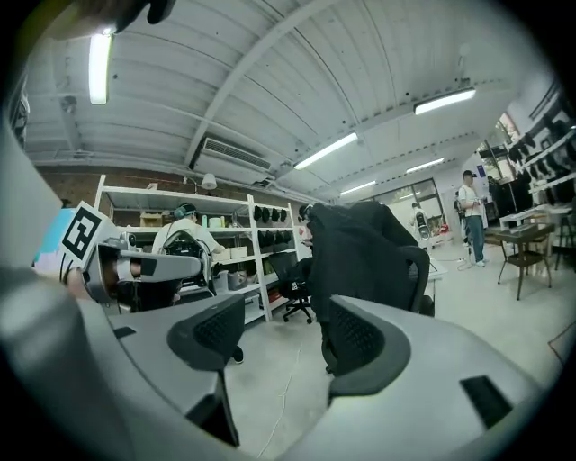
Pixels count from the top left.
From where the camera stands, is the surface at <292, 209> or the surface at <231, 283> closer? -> Closer: the surface at <231, 283>
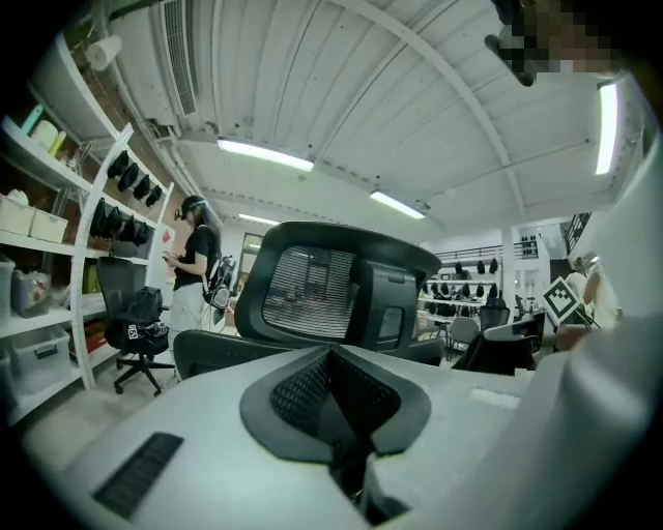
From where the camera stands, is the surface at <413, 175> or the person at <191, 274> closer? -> Closer: the person at <191, 274>
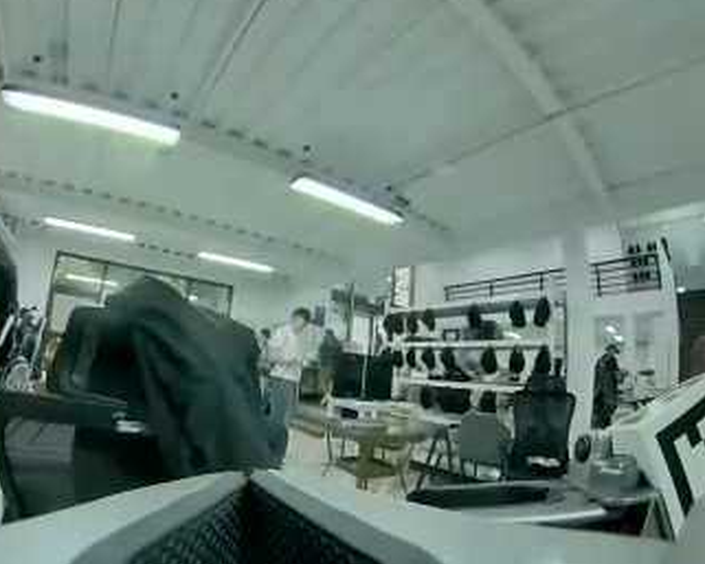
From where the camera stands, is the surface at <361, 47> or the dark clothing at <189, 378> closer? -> Closer: the dark clothing at <189, 378>
